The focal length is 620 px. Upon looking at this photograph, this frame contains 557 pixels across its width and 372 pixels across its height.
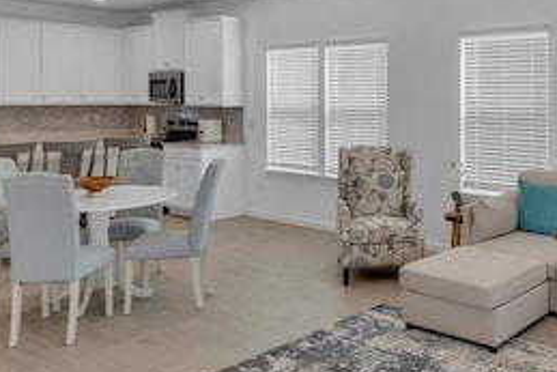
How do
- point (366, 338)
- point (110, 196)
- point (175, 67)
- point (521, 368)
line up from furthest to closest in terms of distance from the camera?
point (175, 67) → point (110, 196) → point (366, 338) → point (521, 368)

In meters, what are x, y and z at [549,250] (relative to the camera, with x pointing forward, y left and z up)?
(4.29, -1.95, -0.48)

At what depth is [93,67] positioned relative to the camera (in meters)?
9.41

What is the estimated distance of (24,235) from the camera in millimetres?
4347

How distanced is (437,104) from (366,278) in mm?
1797

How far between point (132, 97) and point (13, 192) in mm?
5497

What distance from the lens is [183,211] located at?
335 inches

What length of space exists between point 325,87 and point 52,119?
431 centimetres

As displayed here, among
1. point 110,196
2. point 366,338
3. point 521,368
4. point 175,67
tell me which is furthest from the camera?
point 175,67

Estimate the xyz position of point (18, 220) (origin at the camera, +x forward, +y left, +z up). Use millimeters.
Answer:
(4310, 1501, -170)

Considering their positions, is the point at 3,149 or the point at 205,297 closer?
the point at 205,297

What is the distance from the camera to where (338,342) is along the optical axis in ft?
13.5

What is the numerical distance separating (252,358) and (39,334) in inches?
60.1

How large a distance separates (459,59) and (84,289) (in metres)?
3.66

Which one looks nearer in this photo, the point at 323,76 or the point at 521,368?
the point at 521,368

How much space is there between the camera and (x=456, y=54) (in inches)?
222

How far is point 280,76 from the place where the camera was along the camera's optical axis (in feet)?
25.1

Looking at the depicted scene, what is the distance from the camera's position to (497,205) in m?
4.74

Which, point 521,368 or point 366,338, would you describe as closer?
point 521,368

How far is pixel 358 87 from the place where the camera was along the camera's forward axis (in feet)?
22.0

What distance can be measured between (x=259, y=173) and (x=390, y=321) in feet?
13.0

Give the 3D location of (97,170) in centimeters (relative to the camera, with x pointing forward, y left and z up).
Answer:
(685, 171, 20)

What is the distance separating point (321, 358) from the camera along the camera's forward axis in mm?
3911
